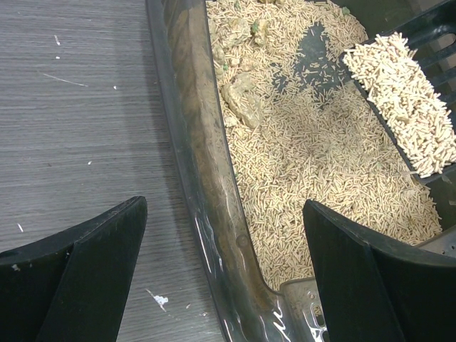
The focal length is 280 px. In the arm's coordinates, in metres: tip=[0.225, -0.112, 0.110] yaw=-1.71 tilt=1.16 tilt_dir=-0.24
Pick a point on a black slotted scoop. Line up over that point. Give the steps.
Black slotted scoop: pixel (436, 23)
Spot straight below the gripper: (218, 207)
Offset right in the image ≈ 0.142 m
Offset up in the image ≈ 0.126 m
Image right, in the arm's axes = (cos(yaw), sin(yaw)) = (cos(-1.71), sin(-1.71)) = (-0.139, -0.990)
Image up, in the arm's axes = (-sin(yaw), cos(yaw)) = (0.990, -0.139)
Move = offset right * image right + offset up * image up = 0.142 * (-0.139, -0.990) + 0.126 * (0.990, -0.139) = (0.105, -0.158) m
Goal = tip + move = (0.225, -0.112) + (0.105, -0.158) = (0.330, -0.270) m
Length of the move = sqrt(0.105^2 + (-0.158)^2) = 0.190 m
Lined up to begin with (within 0.02 m)? 0.190 >= 0.02, so no
